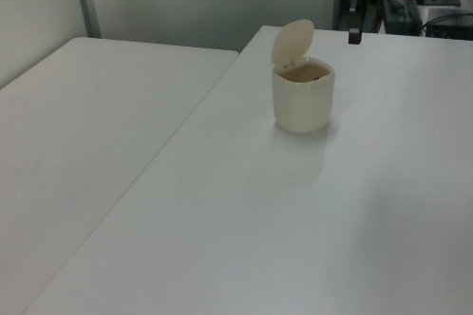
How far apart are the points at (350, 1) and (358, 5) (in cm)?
1.6
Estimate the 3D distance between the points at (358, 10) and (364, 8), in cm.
4.6
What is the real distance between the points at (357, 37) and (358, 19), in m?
0.063
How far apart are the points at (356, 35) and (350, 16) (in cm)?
6.9
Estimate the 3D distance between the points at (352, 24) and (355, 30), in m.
0.029
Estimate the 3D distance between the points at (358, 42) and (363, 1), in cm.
8.3
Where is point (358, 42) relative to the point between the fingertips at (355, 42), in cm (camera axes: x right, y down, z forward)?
0.3, 0.2, -0.9
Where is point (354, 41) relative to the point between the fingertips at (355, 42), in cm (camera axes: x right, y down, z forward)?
-0.5, 0.2, -1.5
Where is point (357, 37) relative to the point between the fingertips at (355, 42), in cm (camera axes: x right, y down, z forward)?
-0.1, -0.3, -2.2
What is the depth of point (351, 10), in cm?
97.2
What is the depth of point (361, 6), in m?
0.999
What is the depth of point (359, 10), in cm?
96.7
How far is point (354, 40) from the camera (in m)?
1.055
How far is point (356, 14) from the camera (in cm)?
97.4
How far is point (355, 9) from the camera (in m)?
0.969
